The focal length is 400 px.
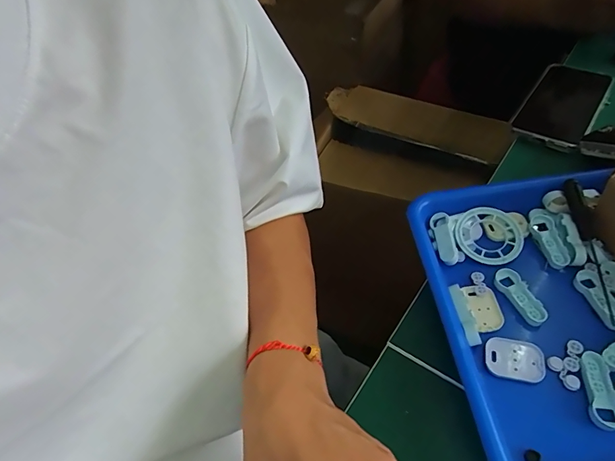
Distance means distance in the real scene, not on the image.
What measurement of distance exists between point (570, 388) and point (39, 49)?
0.361m

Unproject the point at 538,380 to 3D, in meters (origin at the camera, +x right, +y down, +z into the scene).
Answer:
(0.166, 0.107, 0.285)

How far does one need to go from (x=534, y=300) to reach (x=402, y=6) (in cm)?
123.3

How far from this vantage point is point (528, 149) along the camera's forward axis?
1.480 feet

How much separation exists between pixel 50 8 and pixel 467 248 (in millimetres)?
331

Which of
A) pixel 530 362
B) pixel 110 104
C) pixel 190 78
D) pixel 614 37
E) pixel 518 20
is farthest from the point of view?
pixel 518 20

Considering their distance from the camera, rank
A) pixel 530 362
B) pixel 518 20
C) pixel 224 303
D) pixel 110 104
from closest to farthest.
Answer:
pixel 110 104, pixel 224 303, pixel 530 362, pixel 518 20

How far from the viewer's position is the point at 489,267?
0.345 m

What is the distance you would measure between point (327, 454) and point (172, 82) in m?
0.201

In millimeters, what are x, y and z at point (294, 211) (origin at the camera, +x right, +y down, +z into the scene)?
(-10, -16, 330)

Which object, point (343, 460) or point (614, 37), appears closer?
point (343, 460)

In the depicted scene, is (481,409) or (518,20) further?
(518,20)

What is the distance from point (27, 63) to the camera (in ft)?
0.525

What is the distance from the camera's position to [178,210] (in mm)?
221

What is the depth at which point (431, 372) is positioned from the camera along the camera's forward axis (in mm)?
302

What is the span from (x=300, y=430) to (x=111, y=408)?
4.44 inches

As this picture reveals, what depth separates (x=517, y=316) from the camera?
32.0 cm

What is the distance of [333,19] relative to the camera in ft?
4.516

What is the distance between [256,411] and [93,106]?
6.75 inches

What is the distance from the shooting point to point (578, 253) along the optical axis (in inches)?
12.98

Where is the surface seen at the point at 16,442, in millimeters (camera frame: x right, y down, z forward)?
(-145, 106, 206)

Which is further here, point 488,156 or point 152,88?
point 488,156

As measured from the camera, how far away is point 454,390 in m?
0.292
